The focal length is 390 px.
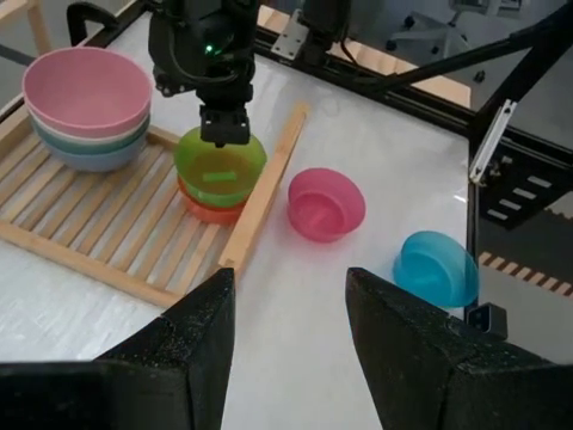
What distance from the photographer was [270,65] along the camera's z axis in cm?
79.9

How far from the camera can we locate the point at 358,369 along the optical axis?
50.1 centimetres

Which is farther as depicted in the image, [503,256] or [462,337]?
[503,256]

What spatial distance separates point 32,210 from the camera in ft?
1.58

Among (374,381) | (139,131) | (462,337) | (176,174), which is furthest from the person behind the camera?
(176,174)

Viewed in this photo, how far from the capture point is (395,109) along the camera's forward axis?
2.707ft

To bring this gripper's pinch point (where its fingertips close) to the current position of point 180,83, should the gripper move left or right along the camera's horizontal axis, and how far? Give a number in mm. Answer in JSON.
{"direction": "left", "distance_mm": 111}

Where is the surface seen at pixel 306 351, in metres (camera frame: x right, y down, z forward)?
(0.024, 0.175, 0.494)

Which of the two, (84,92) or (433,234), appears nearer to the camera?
(84,92)

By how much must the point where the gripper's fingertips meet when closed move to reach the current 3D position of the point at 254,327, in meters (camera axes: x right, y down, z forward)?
(-0.043, 0.124, 0.382)

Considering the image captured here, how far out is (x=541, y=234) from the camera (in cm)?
215.6

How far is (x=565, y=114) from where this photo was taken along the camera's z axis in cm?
311.9

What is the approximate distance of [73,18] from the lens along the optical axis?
0.70 metres

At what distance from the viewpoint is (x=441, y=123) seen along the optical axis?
830mm

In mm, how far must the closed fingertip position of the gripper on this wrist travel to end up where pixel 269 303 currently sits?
418

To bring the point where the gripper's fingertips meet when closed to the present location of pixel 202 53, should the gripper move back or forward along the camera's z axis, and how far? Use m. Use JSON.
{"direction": "forward", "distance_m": 0.244}

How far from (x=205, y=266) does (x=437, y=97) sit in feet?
2.08

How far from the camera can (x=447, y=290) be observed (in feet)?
1.94

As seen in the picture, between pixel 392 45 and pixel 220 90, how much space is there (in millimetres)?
2776

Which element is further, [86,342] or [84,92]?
[84,92]

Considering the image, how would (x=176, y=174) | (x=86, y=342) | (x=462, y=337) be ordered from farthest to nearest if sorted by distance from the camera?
(x=176, y=174)
(x=86, y=342)
(x=462, y=337)

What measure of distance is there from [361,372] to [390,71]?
0.68 m

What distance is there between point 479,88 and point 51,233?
3041 millimetres

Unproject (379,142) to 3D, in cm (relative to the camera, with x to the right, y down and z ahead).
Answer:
(17.5, -13.8, 75.5)

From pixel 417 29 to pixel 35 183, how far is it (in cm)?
308.5

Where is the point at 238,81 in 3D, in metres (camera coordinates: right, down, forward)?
(-0.052, -0.142, 0.410)

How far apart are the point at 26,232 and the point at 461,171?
73.8 centimetres
